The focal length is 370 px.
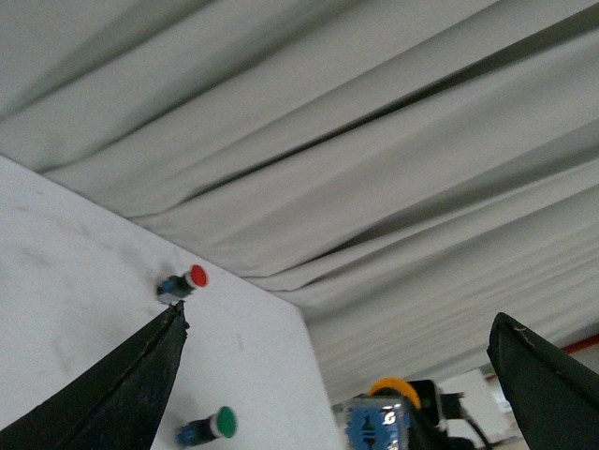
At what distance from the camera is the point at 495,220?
835 mm

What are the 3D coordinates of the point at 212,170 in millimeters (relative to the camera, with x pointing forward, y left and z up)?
(517, 121, 83)

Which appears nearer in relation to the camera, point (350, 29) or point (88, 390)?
point (88, 390)

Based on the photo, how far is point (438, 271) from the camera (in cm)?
100.4

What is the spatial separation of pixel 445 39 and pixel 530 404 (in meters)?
0.45

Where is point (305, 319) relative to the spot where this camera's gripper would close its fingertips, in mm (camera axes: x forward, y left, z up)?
(1026, -8, -247)

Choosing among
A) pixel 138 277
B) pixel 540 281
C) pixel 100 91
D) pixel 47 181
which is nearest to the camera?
pixel 100 91

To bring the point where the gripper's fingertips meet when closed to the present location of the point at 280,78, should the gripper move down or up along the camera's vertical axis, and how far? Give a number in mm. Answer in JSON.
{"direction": "up", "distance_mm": 188}

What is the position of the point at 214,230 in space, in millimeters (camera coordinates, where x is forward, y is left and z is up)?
(650, 148, 0)

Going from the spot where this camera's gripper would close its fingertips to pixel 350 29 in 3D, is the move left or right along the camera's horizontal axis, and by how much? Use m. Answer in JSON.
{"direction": "right", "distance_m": 0.045}

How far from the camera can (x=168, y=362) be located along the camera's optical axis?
0.292 feet

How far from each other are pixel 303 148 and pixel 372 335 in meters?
0.78

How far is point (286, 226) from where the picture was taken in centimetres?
70.8

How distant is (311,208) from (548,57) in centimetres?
41.0

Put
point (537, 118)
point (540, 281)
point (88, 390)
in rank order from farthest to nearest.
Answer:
point (540, 281) > point (537, 118) > point (88, 390)

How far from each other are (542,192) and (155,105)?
77.9 cm

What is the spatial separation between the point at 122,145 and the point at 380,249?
622mm

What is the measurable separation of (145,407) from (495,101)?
62.7 cm

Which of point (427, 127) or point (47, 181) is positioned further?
point (427, 127)

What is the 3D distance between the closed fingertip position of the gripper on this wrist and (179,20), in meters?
0.35

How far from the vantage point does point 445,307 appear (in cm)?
115.4

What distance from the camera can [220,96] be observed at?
0.41 meters

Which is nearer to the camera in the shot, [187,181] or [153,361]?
[153,361]

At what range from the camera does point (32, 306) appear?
0.39 meters

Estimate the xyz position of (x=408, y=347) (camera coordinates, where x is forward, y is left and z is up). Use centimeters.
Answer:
(133.1, -38.8, -41.8)

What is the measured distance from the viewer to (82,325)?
0.43 metres

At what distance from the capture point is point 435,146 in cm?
61.4
